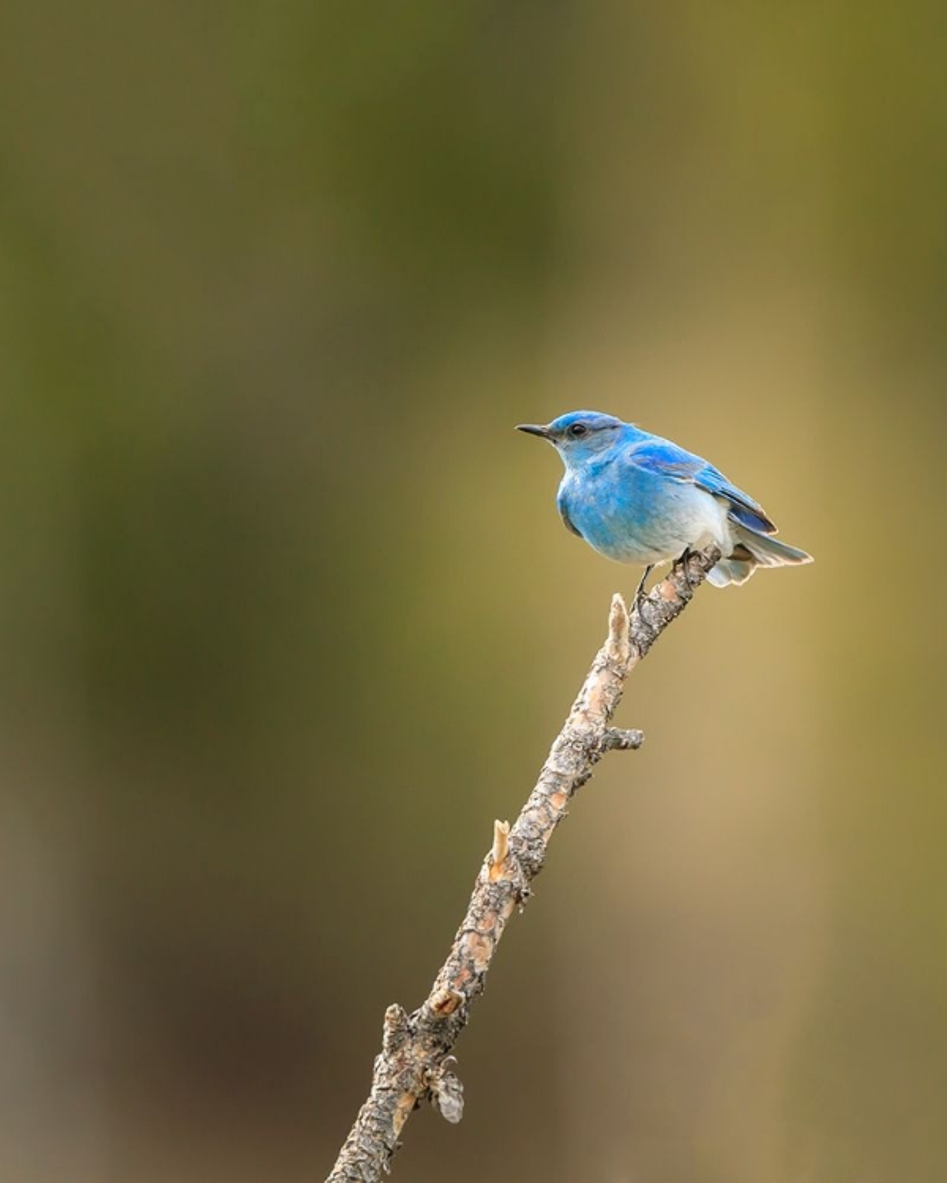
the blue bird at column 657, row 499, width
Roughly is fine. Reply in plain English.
It measures about 0.07 m.
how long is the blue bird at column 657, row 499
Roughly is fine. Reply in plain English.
I'd guess 0.17 m.
